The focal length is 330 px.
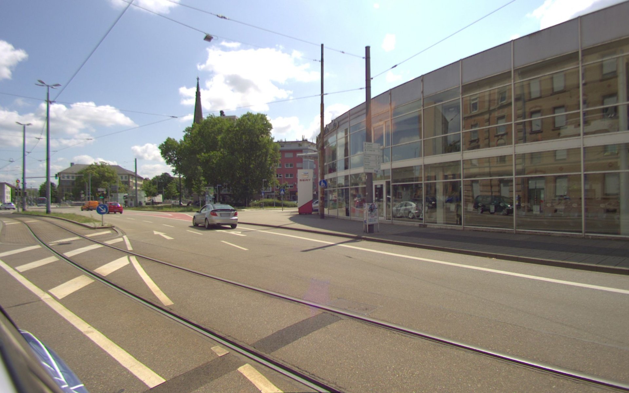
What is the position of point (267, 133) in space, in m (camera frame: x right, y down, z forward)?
(-8.64, -12.15, 66.44)

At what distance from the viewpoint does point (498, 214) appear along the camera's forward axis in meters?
13.6

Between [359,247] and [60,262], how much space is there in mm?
8141

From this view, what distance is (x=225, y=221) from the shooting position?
17.5 meters

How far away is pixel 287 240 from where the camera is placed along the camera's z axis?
41.4ft

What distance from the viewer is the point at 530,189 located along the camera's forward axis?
29364 mm

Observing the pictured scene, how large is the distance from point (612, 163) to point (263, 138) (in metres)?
63.4

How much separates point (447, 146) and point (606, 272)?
11.1 m

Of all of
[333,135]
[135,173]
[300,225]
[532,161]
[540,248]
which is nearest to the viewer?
[540,248]

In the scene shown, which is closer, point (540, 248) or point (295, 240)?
point (540, 248)

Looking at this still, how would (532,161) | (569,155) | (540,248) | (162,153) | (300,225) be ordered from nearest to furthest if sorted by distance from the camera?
1. (540,248)
2. (569,155)
3. (532,161)
4. (300,225)
5. (162,153)

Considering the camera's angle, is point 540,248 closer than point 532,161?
Yes

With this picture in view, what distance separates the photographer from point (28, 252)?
9.65m

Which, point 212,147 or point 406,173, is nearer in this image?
point 406,173

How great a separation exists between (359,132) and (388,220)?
7.16m

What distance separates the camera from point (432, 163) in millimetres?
15107

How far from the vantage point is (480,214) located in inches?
558

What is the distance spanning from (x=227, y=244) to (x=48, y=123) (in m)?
37.6

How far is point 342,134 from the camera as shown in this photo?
955 inches

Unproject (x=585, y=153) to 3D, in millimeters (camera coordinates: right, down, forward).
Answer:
(9648, -1434, 11419)

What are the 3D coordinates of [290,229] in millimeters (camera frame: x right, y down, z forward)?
(-1034, 1818, 17803)

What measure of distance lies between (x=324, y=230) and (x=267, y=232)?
2.93 meters

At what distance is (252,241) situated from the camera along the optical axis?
40.4 feet
